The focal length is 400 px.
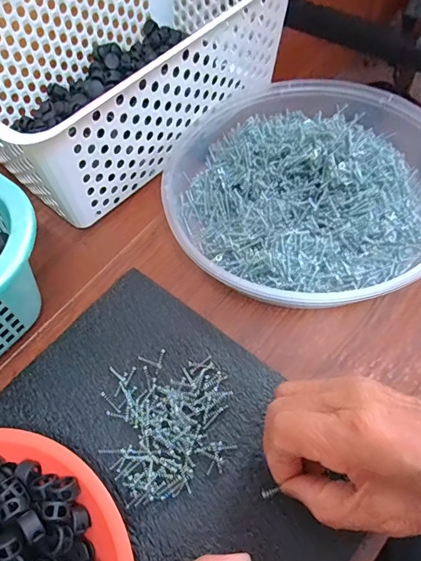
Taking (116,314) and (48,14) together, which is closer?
(116,314)

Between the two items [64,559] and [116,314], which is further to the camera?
[116,314]

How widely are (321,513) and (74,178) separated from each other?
29.2cm

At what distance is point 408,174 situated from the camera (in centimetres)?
38.5

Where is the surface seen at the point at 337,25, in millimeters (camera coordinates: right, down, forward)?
(154, -313, 583)

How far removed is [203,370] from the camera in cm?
29.0

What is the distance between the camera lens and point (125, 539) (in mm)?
210

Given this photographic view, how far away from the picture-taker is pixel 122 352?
11.94 inches

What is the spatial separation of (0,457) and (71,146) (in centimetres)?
22.8

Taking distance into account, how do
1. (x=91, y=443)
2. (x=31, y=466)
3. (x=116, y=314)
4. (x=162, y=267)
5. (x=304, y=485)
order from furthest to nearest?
(x=162, y=267), (x=116, y=314), (x=91, y=443), (x=31, y=466), (x=304, y=485)

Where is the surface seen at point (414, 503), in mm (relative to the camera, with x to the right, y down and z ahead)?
(90, 100, 180)

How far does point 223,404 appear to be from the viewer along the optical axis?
0.913 ft

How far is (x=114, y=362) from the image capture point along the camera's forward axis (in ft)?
0.98

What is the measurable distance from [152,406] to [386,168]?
280 mm

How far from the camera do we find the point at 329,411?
0.20 m

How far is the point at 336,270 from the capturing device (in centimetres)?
33.3

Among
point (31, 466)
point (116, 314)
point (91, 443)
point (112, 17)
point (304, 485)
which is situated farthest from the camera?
point (112, 17)

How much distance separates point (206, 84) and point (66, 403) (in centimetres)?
29.7

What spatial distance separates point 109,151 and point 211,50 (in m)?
0.12

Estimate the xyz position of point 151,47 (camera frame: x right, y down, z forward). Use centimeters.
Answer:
(-7.2, -26.5, 50.9)

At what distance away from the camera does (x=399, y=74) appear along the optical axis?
571 mm

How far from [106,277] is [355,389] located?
0.751ft
